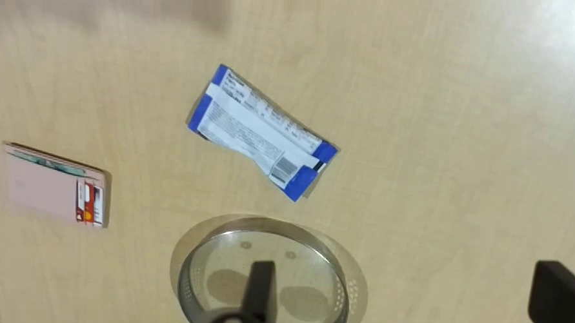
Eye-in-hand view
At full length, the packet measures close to 14.0 centimetres.
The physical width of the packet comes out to 5.7 centimetres.
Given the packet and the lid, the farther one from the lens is the lid.
